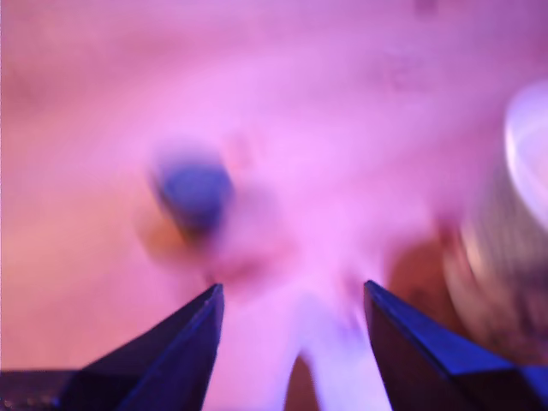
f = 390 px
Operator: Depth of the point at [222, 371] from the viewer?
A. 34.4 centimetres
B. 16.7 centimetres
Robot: B
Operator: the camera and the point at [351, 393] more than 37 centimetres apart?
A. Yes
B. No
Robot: B
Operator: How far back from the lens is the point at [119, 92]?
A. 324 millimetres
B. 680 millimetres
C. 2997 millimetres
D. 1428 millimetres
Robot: A
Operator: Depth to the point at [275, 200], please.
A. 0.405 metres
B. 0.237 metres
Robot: B
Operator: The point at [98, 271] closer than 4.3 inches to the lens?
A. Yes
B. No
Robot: B
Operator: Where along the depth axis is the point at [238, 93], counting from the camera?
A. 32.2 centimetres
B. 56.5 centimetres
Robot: A
